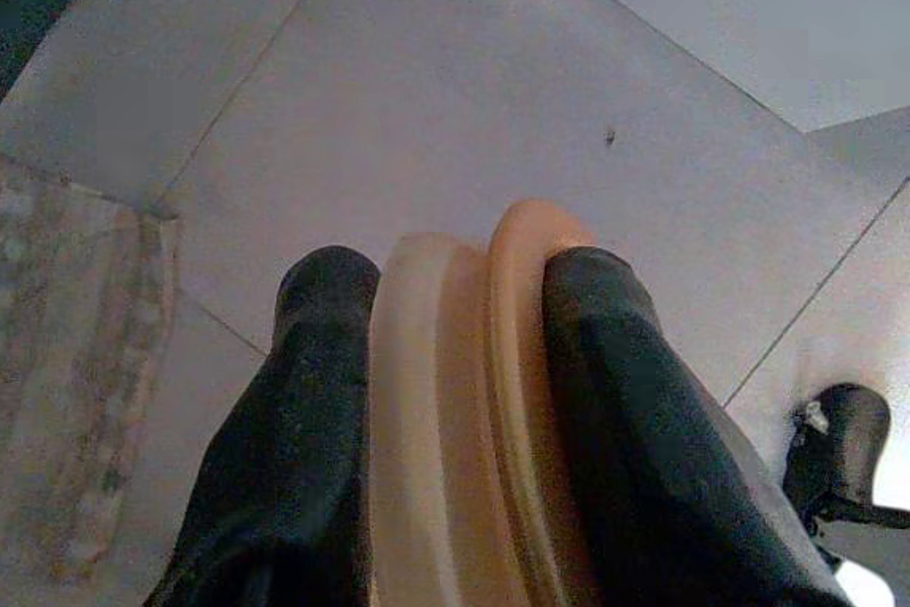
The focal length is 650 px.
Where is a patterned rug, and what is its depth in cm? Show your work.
Position in the image: (5, 371)
Edges: (23, 574), (38, 171)
Size in pixels = √((38 - 23)² + (574 - 171)²) = 403 px
Physical size ≈ 40.2 cm
Depth = focal length · physical size / size in pixels = 650 · 40.2 / 403 = 64.8 cm
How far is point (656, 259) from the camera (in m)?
0.61
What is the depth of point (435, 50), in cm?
62.4
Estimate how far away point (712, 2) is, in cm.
52.9
